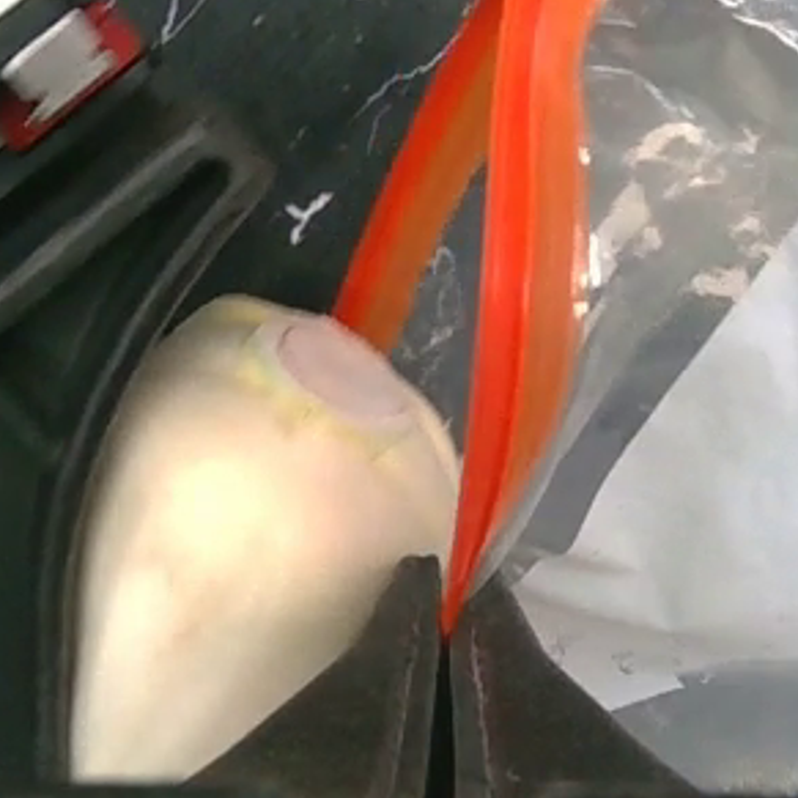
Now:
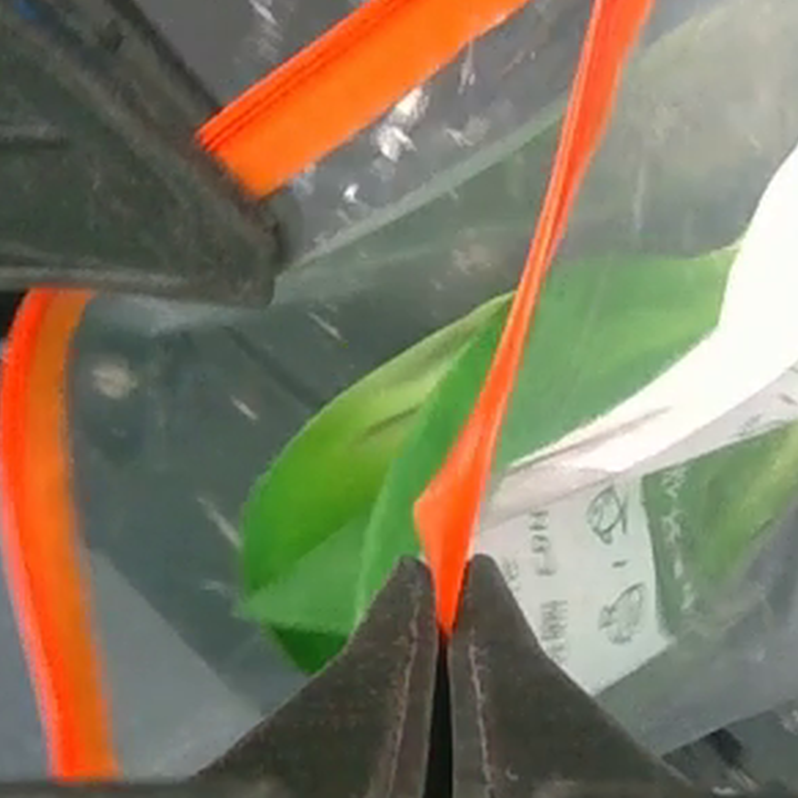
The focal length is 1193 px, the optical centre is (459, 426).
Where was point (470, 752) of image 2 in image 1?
on the gripper
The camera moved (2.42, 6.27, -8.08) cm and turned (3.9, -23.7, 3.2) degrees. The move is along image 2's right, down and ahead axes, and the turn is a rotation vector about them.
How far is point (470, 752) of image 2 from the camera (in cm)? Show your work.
Match in image 1: it moves with the camera, so can't triangulate
Estimated depth ~ 8.8 cm
